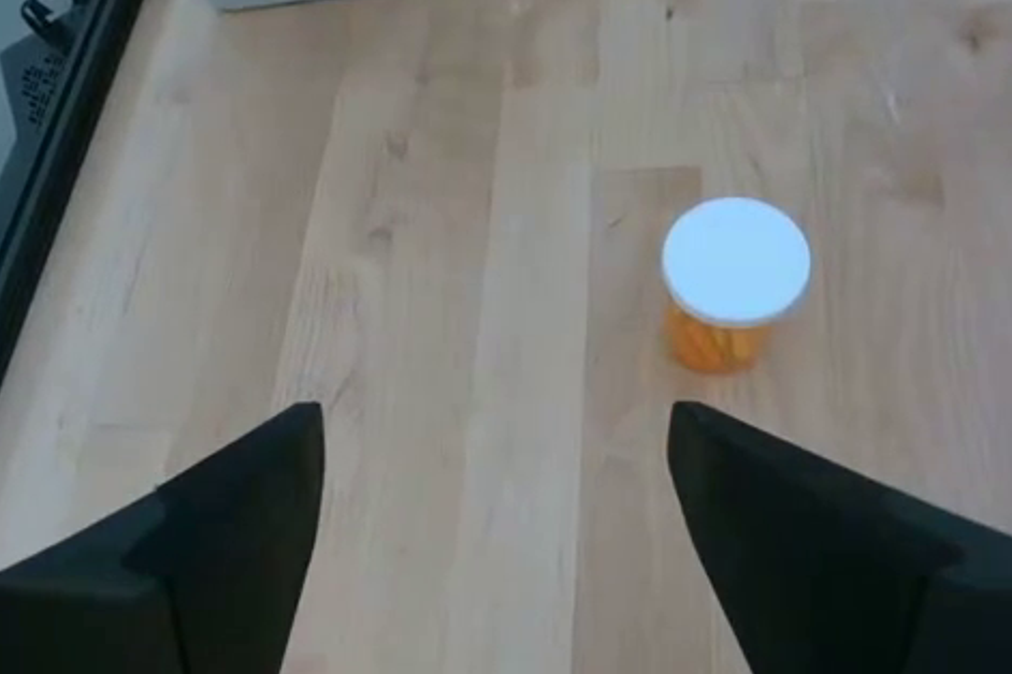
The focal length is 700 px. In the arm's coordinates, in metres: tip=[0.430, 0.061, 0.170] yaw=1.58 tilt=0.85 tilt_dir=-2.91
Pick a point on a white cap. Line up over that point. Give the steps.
White cap: pixel (733, 290)
Spot straight below the gripper: (578, 569)
Gap right in the image ~ 0.060 m
Gap up in the image ~ 0.073 m
Image right, in the arm's axes = (cos(yaw), sin(yaw)) = (cos(1.58), sin(1.58)) = (-0.009, 1.000)
Image up, in the arm's axes = (-sin(yaw), cos(yaw)) = (-1.000, -0.009)
Move = gap right * image right + gap up * image up = 0.060 * (-0.009, 1.000) + 0.073 * (-1.000, -0.009) = (-0.074, 0.059) m
Target = tip + move = (0.430, 0.061) + (-0.074, 0.059) = (0.356, 0.120) m
Length of the move = sqrt((-0.074)**2 + 0.059**2) = 0.095 m
Lined up already (within 0.02 m)? 0.095 >= 0.02, so no
